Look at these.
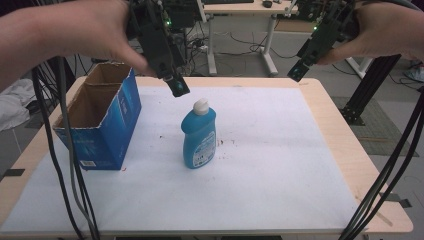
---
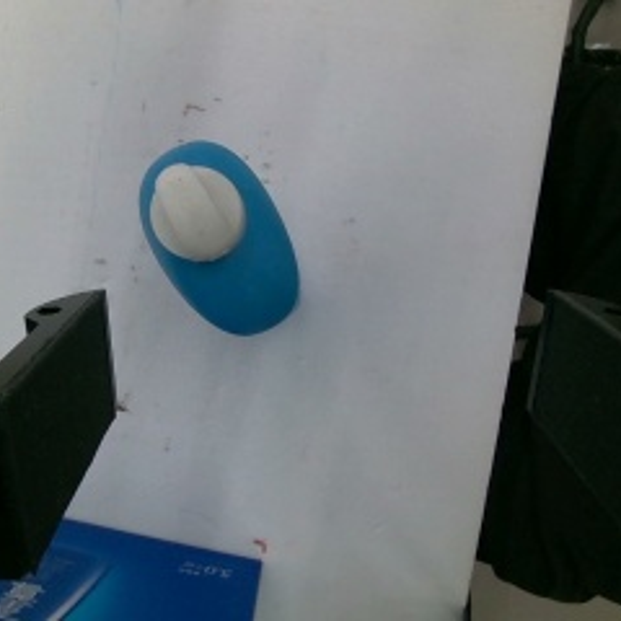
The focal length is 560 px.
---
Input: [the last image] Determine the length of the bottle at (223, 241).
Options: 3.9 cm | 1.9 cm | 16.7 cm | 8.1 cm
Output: 8.1 cm
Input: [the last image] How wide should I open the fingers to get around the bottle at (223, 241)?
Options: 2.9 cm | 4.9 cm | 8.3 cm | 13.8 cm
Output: 4.9 cm
